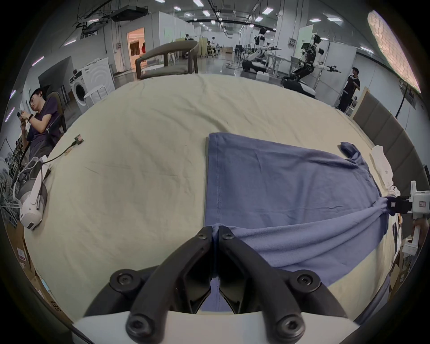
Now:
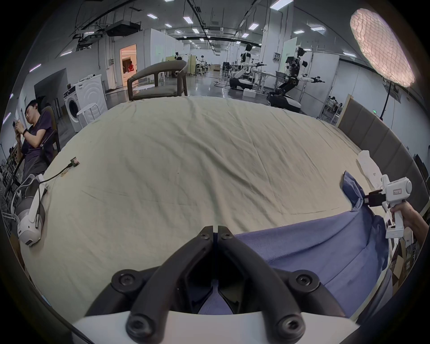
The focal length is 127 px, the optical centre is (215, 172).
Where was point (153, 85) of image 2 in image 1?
[162, 65]
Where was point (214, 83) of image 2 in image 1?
[226, 65]
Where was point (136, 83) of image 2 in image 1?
[145, 64]
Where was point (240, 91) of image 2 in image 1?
[253, 74]
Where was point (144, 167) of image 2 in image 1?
[150, 139]
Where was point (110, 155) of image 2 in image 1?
[115, 130]
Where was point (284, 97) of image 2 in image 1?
[298, 82]
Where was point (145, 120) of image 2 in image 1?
[153, 96]
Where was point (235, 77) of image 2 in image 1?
[248, 59]
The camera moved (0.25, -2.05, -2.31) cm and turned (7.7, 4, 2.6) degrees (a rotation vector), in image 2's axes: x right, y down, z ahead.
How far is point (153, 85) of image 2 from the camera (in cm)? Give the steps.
Same point in image 1: (162, 65)
Lens distortion: too large to triangulate
Depth ≈ 126.6 cm
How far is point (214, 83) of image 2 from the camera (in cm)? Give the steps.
Same point in image 1: (226, 65)
Lens distortion: too large to triangulate
Depth ≈ 381.6 cm
